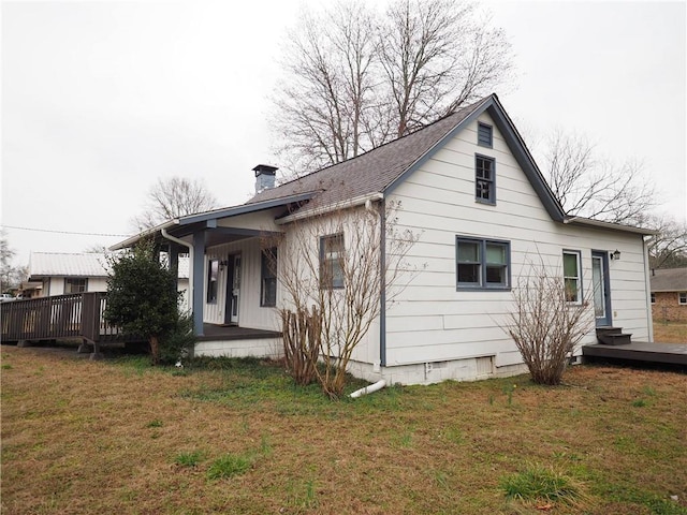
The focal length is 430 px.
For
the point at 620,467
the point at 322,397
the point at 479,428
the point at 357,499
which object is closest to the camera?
the point at 357,499

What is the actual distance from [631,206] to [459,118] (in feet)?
68.1

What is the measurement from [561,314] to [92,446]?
7339 mm

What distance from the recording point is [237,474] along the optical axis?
3609mm

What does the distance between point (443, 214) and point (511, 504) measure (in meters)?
5.64

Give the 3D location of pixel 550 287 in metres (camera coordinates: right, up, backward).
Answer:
(3.91, -0.56, -8.05)

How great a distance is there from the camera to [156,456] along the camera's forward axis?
3973mm

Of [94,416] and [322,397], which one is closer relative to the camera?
[94,416]

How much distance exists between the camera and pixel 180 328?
27.4ft

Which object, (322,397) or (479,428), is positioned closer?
(479,428)

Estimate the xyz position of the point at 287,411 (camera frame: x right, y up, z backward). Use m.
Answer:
(-0.73, -2.00, -5.53)

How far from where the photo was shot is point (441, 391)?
23.2 ft

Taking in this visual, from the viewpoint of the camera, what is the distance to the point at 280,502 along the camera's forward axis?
319cm

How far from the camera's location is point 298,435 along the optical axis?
4.69 meters

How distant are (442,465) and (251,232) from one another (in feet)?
21.1

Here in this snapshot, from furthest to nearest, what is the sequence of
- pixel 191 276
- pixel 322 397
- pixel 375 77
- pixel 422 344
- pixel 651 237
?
pixel 375 77 > pixel 651 237 > pixel 191 276 > pixel 422 344 > pixel 322 397

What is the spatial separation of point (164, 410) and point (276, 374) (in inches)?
98.0

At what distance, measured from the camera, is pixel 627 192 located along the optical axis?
2388 cm

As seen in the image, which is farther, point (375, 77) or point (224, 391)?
point (375, 77)

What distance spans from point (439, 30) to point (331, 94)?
6.09 m

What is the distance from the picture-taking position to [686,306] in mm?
30094

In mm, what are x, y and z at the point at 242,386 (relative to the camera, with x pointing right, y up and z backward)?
(-1619, -2065, -6785)

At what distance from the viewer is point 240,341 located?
360 inches
